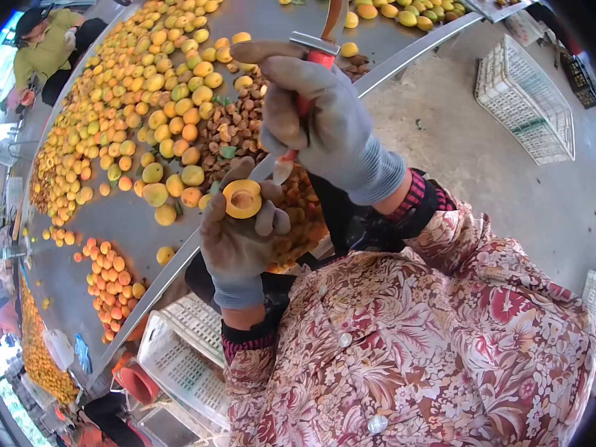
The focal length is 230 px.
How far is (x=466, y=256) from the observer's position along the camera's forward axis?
185 mm

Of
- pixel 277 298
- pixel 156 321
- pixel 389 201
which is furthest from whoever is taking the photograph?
pixel 156 321

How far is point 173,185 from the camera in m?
0.40

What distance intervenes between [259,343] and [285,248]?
1.080 feet

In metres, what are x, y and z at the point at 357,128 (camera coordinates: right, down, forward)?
(0.039, -0.063, 0.138)

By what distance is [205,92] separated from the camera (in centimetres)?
37.8

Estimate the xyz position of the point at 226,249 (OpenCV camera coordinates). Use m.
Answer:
(-0.077, 0.027, 0.240)

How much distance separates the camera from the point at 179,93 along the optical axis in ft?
1.25

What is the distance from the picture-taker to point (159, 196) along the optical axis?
383 millimetres

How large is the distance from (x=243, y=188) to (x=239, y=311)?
145 mm

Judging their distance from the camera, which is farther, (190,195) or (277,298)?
(190,195)

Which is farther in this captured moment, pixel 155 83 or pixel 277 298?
pixel 155 83

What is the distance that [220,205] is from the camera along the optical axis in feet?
0.74

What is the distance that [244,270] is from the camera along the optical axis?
24.7 centimetres

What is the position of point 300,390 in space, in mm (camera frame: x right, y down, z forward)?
(4, 155, 172)

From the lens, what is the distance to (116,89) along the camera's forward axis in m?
0.38

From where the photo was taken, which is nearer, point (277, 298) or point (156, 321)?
point (277, 298)

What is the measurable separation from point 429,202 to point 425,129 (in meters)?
0.73

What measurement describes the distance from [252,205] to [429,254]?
0.20 m

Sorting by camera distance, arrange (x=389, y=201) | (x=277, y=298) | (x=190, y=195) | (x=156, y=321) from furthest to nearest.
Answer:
(x=156, y=321) > (x=190, y=195) > (x=277, y=298) > (x=389, y=201)

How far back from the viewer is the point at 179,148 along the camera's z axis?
39.6 cm

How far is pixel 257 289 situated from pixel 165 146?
0.35 meters

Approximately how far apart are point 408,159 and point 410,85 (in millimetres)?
321
